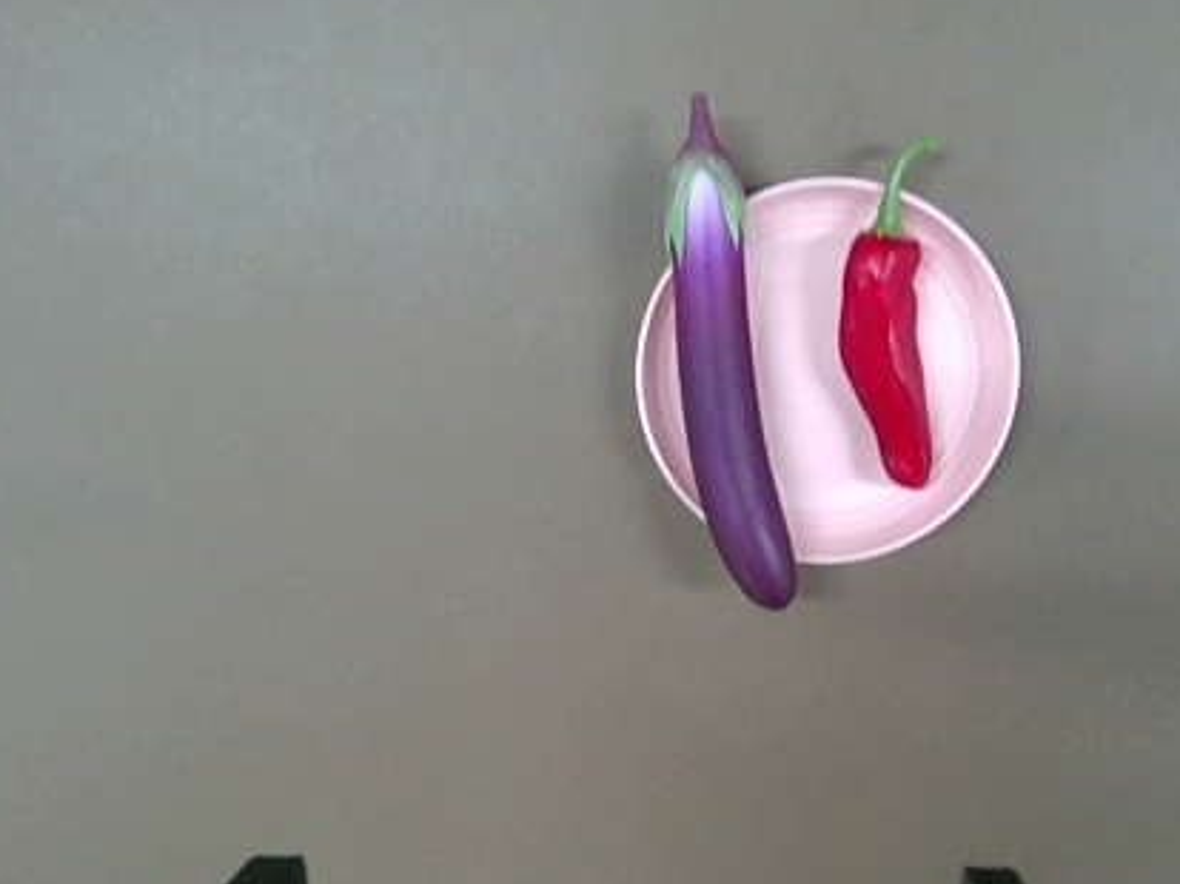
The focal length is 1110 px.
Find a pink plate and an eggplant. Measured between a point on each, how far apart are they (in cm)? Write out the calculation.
Pink plate: pixel (953, 429), depth ≈ 59.3 cm
Eggplant: pixel (725, 403), depth ≈ 53.8 cm
Offset across the image ≈ 12.4 cm
Depth offset = 59.3 - 53.8 = 5.5 cm
Distance = sqrt(offset across the image^2 + depth offset^2) = sqrt(12.4^2 + 5.5^2) = 13.6 cm
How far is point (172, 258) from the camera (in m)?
0.586
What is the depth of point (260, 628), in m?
0.631
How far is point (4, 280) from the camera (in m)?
0.588
